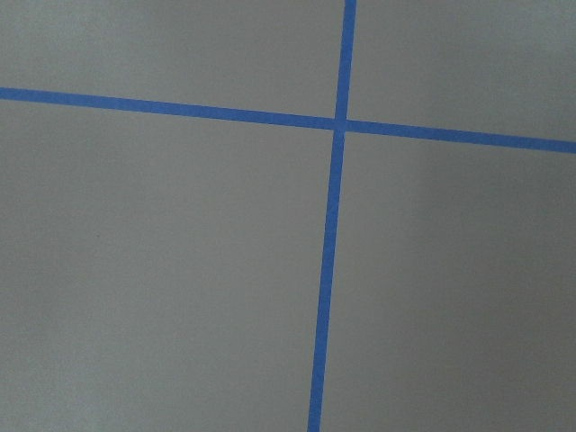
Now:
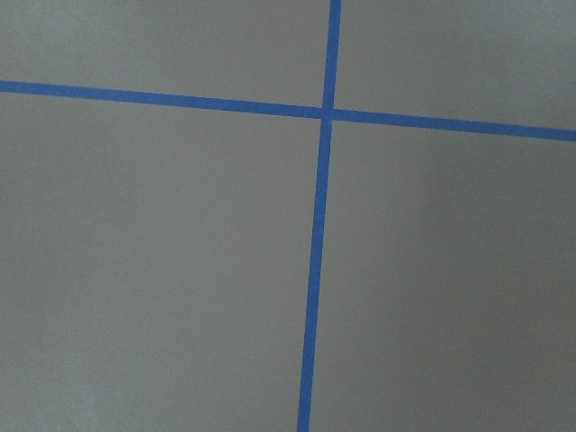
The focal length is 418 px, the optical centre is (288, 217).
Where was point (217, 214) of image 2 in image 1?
[226, 227]
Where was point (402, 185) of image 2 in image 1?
[415, 198]
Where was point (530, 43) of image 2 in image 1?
[546, 53]
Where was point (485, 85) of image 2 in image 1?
[500, 95]
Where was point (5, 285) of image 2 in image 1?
[8, 300]
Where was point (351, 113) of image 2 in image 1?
[364, 124]
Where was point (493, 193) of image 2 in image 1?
[507, 206]
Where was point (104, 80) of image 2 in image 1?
[110, 88]
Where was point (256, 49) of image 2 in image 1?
[266, 56]
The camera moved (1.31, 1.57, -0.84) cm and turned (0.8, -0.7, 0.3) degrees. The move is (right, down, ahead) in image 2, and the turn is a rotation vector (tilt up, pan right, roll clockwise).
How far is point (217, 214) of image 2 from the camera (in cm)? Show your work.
In image 1: (226, 227)
Lens distortion: small
Corrected for the turn = (226, 227) rotated by (-0.8, 0.7, -0.3) degrees = (231, 233)
Parallax in y = 233 - 214 = 19 px
Pixels from centre = 233 - 217 = 16 px
Depth = (focal length * move down - pixels from centre * move ahead) / parallax = (418 * 1.57 - 16 * (-0.84)) / 19 = (656.26 - (-13.44)) / 19 = 669.7 / 19 = 35.2 cm
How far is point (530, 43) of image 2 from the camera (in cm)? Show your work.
In image 1: (546, 53)
Lens distortion: small
Corrected for the turn = (546, 53) rotated by (-0.8, 0.7, -0.3) degrees = (551, 57)
Parallax in x = 551 - 530 = 21 px
Pixels from centre = 551 - 288 = 263 px
Depth = (focal length * move right - pixels from centre * move ahead) / parallax = (418 * 1.31 - 263 * (-0.84)) / 21 = (547.58 - (-220.92)) / 21 = 768.5 / 21 = 36.6 cm
